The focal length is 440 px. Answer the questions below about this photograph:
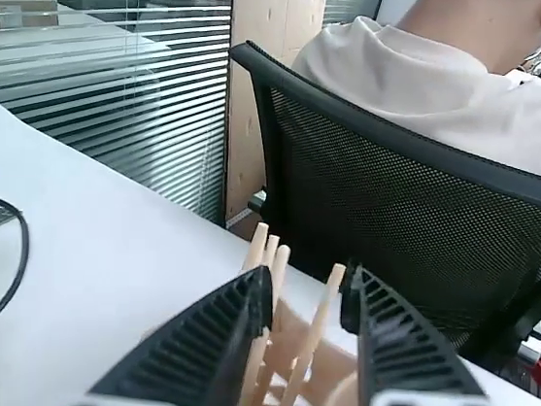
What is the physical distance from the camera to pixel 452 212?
43.9 centimetres

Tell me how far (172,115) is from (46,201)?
2.123ft

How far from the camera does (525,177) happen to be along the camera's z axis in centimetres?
36.2

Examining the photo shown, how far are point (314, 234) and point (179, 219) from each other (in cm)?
22.2

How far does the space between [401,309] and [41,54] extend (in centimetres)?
88.1

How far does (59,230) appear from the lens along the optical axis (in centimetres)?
43.5

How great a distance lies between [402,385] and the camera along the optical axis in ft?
0.27

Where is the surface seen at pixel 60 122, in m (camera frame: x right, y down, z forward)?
(-0.403, -0.154, 0.874)

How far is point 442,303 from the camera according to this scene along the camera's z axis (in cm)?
56.8

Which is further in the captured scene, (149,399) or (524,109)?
(524,109)

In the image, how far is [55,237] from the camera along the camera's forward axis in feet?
1.40

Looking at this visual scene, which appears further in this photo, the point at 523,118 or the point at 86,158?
the point at 86,158

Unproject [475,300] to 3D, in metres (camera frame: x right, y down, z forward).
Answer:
(0.260, 0.124, 0.544)

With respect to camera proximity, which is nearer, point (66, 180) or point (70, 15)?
point (66, 180)

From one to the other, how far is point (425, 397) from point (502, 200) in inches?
15.11

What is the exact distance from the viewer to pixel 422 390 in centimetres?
7.9

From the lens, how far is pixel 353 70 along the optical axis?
18.81 inches

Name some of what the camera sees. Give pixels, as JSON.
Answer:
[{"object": "black mesh chair", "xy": [411, 209]}]
